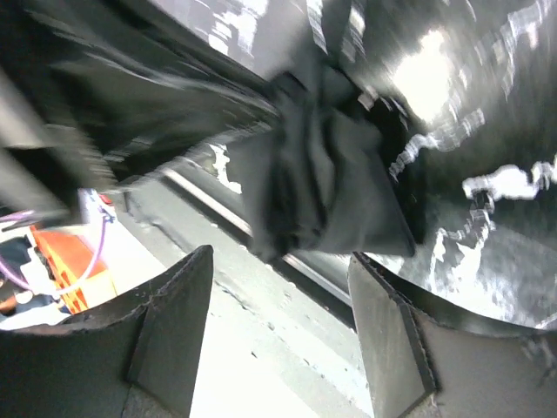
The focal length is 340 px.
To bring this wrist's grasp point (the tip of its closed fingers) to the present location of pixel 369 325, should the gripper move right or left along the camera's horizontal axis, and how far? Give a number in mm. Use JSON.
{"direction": "right", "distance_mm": 31}

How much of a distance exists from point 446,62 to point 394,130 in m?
0.03

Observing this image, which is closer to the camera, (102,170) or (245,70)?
(102,170)

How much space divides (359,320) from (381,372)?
0.03 m

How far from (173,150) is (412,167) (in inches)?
3.97

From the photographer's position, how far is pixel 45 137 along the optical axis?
0.09 m

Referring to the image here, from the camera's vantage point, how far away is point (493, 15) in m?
0.10

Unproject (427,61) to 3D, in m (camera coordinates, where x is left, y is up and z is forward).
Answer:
(-0.052, 0.054, 0.121)

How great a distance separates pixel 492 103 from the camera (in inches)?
4.41

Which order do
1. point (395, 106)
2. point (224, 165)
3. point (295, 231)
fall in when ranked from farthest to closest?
point (224, 165)
point (295, 231)
point (395, 106)

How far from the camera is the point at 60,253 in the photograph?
25.97 inches

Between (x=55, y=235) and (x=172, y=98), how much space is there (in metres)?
0.73

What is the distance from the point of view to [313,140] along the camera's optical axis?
6.28 inches

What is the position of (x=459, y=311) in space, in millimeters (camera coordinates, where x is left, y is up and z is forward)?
(-42, -23, 80)

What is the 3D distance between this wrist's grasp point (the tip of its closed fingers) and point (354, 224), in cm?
3.9

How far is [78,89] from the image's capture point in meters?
0.10

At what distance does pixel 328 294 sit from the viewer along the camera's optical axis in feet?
0.73

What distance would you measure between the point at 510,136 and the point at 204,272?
0.390 feet

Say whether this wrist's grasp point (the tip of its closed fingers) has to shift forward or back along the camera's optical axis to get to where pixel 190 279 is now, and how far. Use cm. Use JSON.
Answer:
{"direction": "back", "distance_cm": 3.5}

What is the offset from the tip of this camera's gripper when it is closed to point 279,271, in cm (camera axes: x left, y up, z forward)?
(0.0, -2.2, 9.1)

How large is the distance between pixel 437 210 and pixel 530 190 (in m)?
0.03

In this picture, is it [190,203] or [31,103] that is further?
[190,203]

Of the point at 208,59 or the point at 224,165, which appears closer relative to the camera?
the point at 208,59

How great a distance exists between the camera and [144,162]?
0.468 ft

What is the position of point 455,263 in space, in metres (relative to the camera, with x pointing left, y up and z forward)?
(-0.074, -0.022, 0.144)

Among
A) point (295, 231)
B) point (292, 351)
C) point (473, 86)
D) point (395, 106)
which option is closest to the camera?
point (473, 86)

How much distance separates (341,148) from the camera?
0.15 meters
